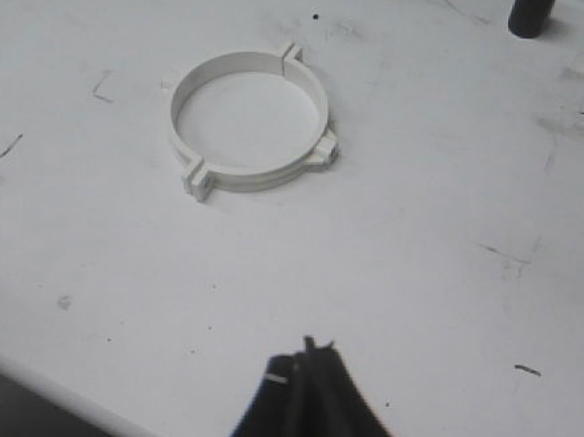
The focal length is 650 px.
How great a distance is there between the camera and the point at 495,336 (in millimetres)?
402

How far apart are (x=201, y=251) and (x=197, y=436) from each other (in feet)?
0.398

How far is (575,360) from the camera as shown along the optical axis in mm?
394

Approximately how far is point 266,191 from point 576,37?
0.951 ft

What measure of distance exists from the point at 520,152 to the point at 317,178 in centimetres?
15.0

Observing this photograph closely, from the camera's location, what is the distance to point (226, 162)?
1.570 ft

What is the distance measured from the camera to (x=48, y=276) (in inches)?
17.00

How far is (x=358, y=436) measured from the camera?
0.083 m

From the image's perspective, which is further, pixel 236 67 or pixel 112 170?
pixel 236 67

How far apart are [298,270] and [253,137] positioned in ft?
0.385

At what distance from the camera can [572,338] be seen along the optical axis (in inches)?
15.79

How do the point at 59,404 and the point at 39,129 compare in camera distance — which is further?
the point at 39,129

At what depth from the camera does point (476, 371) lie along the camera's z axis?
0.391 metres

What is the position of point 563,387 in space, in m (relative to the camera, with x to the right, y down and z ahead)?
(0.159, 0.099, 0.385)

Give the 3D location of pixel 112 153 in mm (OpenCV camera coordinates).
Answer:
(-133, -48, 486)

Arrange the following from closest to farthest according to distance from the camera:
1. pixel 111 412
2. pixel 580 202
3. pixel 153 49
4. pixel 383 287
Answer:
pixel 111 412 → pixel 383 287 → pixel 580 202 → pixel 153 49

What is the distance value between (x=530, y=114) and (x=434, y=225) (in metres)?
0.127

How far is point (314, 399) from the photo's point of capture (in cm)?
9.4

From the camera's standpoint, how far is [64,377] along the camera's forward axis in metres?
0.395

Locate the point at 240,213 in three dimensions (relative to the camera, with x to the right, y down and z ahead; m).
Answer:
(-0.036, -0.004, 0.456)

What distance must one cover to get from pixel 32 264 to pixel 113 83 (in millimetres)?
166

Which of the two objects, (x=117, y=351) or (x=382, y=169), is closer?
(x=117, y=351)

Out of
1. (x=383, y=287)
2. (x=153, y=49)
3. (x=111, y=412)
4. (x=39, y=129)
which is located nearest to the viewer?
(x=111, y=412)
